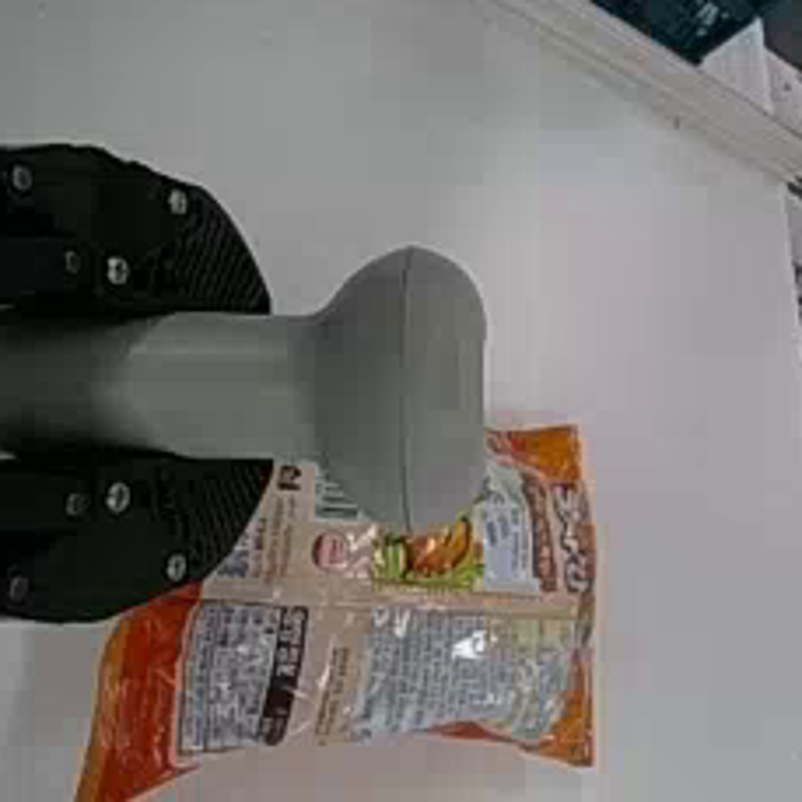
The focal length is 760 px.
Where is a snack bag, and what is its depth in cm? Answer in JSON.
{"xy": [358, 635], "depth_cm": 28.5}
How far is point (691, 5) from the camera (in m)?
0.611
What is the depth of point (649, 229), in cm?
56.0
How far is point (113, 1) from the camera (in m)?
0.360
